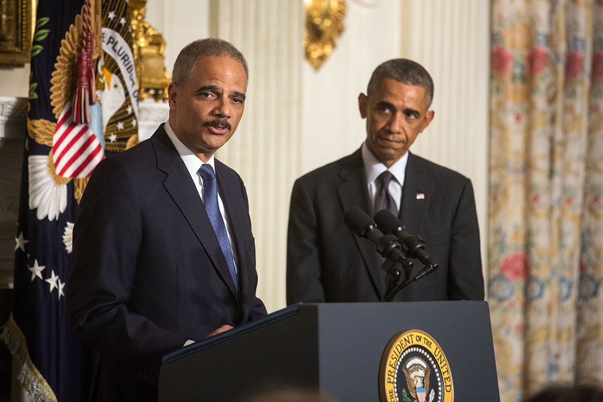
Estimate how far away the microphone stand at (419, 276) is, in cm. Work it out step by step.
Edges: (381, 301), (437, 263)
Physical size across the view ≈ 13.7 cm
Size in the image = √((437 - 381)² + (301 - 263)²) = 68 px
Focal length ≈ 2800 px
Depth = focal length · physical size / size in the image = 2800 · 13.7 / 68 = 564.1 cm
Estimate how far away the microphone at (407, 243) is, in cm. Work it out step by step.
Edges: (382, 209), (428, 274)
Physical size across the view ≈ 16.2 cm
Size in the image = √((428 - 382)² + (274 - 209)²) = 80 px
Depth = focal length · physical size / size in the image = 2800 · 16.2 / 80 = 567.0 cm
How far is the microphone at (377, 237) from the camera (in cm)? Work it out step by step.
Edges: (346, 212), (412, 268)
Physical size across the view ≈ 17.7 cm
Size in the image = √((412 - 346)² + (268 - 212)²) = 87 px
Depth = focal length · physical size / size in the image = 2800 · 17.7 / 87 = 569.7 cm
